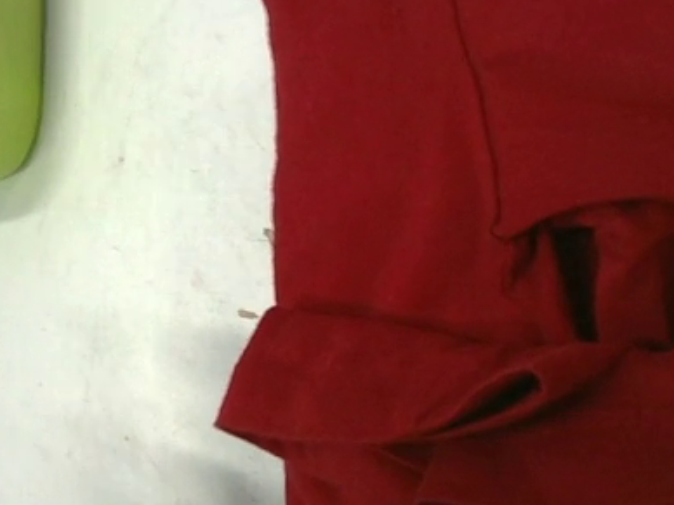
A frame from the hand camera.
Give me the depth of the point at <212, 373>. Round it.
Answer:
about 28 centimeters
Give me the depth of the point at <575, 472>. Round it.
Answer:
about 17 centimeters
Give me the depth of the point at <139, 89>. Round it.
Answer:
about 29 centimeters
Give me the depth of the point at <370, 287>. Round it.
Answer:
about 21 centimeters
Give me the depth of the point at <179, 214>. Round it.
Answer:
about 28 centimeters
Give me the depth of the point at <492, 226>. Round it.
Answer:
about 18 centimeters
